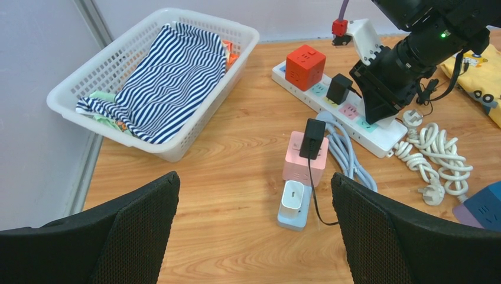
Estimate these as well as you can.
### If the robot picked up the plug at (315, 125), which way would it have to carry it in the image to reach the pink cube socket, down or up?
down

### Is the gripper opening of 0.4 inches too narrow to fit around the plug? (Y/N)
Y

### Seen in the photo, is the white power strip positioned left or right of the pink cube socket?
right

